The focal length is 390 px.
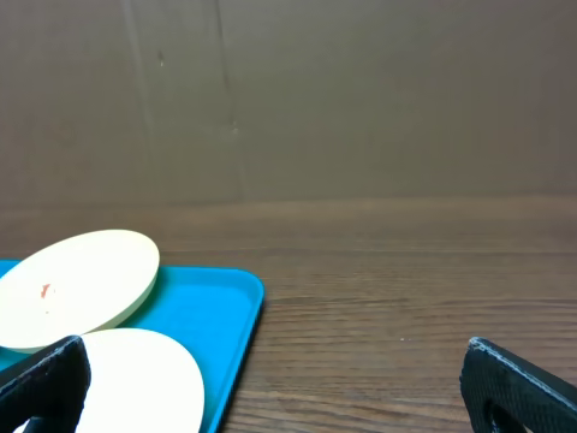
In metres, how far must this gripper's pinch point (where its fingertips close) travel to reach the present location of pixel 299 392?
0.229

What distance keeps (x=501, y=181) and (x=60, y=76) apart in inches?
27.26

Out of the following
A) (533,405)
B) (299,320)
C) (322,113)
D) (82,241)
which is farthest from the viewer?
(322,113)

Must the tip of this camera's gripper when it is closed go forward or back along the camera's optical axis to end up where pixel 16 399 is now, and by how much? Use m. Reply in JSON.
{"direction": "back", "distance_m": 0.027}

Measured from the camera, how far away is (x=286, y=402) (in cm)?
29.3

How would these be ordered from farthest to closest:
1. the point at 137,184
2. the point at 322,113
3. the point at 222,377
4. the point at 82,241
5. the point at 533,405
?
the point at 137,184 → the point at 322,113 → the point at 82,241 → the point at 222,377 → the point at 533,405

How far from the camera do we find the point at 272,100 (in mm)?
573

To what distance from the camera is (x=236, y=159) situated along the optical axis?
0.620 metres

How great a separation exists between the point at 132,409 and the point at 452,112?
516 millimetres

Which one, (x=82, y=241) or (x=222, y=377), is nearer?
(x=222, y=377)

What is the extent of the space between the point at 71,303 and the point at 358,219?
1.214 feet

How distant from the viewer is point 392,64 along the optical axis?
0.528 meters

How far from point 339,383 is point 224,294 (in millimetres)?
162

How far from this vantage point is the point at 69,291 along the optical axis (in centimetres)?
42.8

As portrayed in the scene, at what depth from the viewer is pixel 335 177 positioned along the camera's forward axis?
608 millimetres

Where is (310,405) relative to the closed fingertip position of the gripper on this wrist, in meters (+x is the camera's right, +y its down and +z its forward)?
(0.020, 0.105, 0.194)

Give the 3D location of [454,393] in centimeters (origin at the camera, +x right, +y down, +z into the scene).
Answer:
(12.1, 12.9, 28.8)

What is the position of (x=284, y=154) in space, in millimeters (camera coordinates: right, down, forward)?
(-7, -96, 604)

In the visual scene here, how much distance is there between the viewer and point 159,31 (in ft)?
1.819

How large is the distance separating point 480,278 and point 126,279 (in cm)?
38.1

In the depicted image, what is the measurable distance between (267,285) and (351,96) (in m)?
0.298

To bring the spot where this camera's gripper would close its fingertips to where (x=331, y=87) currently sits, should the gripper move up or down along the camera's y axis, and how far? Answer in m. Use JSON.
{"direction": "up", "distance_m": 0.217}

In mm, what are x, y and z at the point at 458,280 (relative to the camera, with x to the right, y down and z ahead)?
(174, 66, 405)

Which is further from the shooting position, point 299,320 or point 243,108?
point 243,108

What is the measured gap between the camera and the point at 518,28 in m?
0.489

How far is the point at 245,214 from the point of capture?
59.8 centimetres

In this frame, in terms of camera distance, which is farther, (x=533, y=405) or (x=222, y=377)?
(x=222, y=377)
